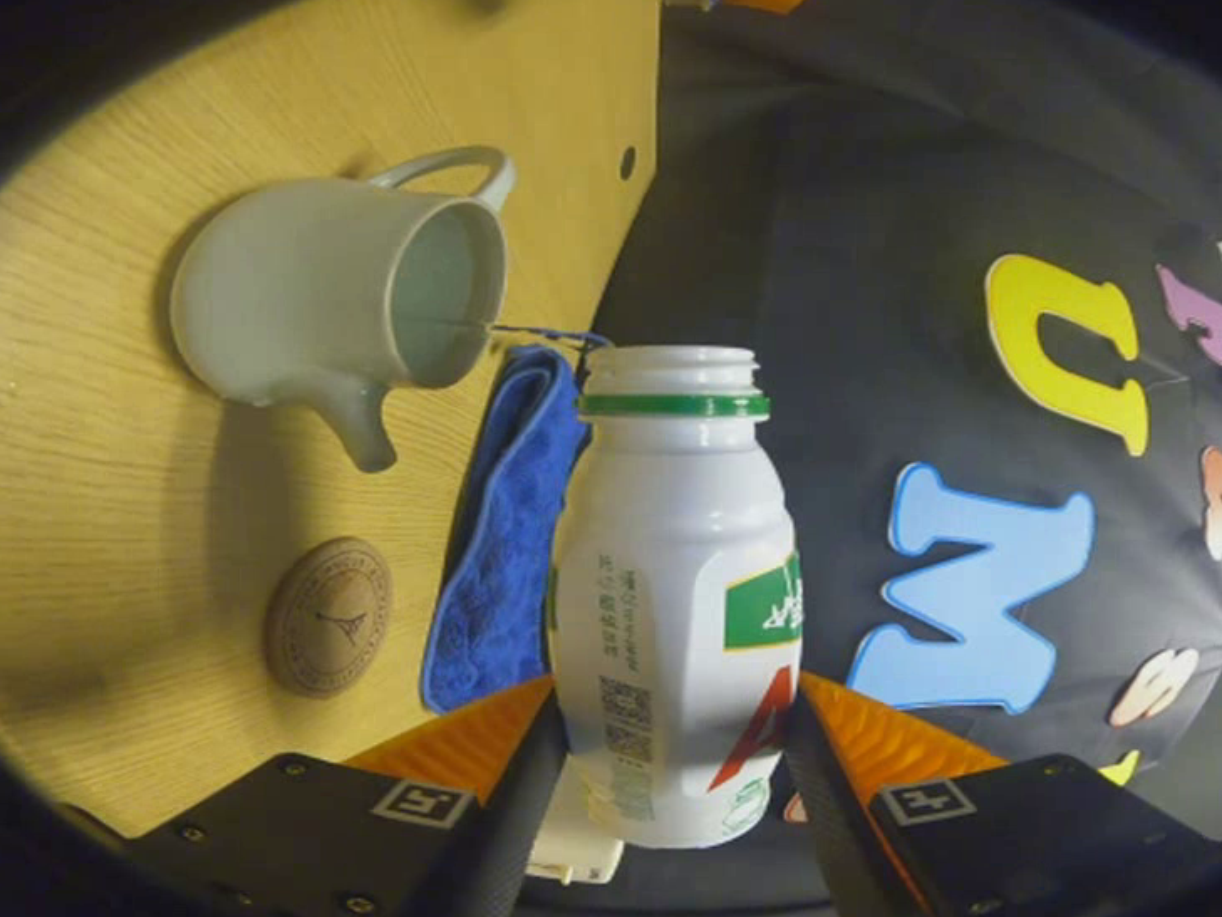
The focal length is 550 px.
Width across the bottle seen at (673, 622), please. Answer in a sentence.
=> I'd estimate 5.1cm.
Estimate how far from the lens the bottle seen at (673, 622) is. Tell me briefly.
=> Roughly 9.9cm from the viewpoint.
